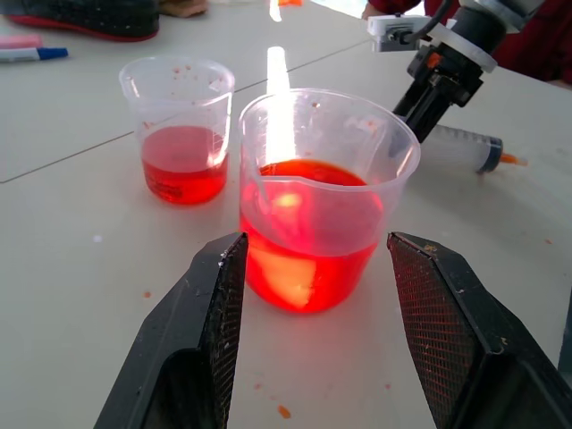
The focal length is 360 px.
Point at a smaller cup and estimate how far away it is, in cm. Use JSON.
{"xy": [185, 155], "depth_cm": 24.9}
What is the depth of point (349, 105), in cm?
21.4
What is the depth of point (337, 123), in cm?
22.4
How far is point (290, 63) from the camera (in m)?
0.51
